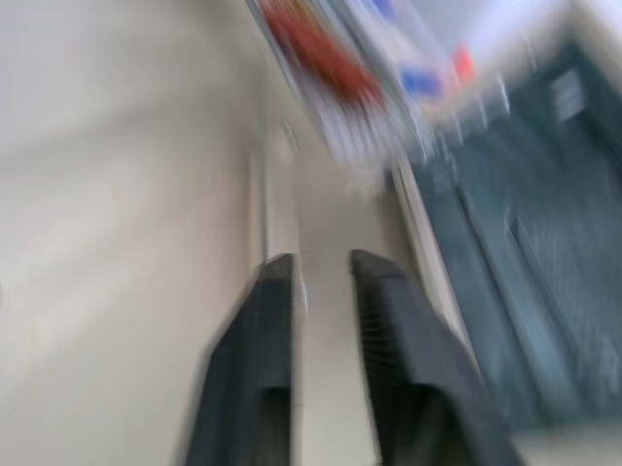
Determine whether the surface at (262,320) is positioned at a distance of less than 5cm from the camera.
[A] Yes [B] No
B
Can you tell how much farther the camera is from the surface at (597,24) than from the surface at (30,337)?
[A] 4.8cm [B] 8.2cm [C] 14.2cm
B
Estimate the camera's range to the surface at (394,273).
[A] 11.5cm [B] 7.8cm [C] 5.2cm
B
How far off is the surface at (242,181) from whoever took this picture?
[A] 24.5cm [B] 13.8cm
A
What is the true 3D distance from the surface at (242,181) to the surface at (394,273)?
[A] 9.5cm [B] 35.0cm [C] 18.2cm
C
